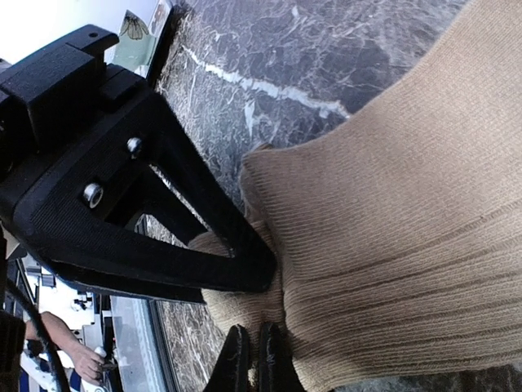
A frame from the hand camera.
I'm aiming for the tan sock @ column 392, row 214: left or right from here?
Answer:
Right
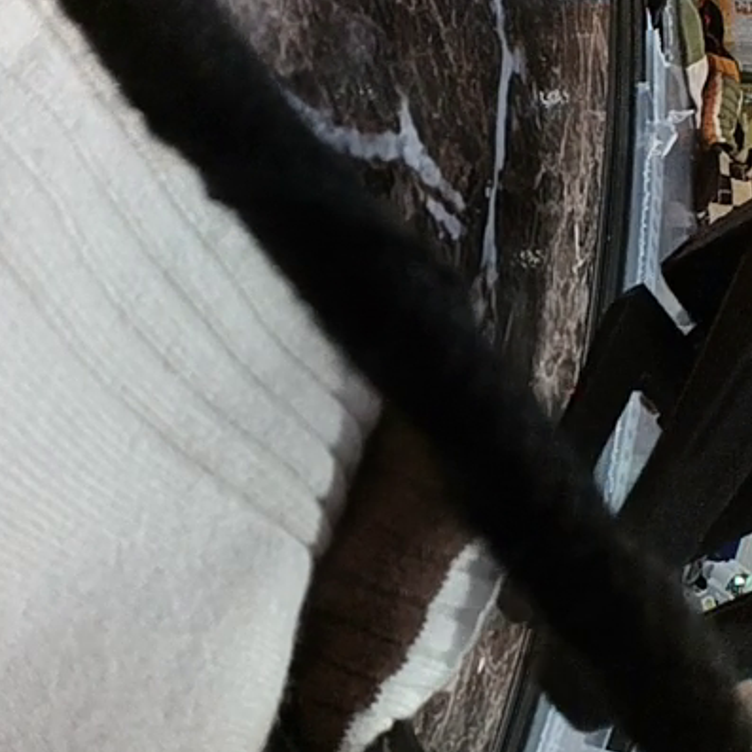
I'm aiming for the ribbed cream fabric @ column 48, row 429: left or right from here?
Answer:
Left
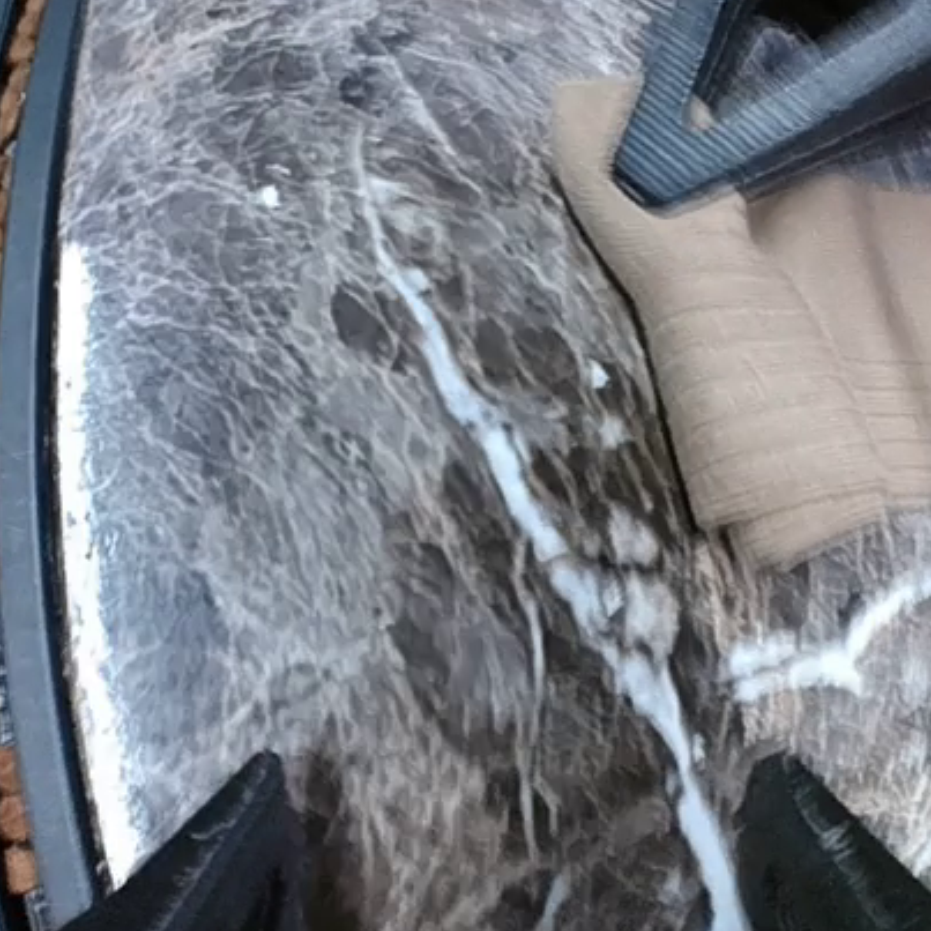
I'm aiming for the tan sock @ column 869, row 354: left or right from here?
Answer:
Right
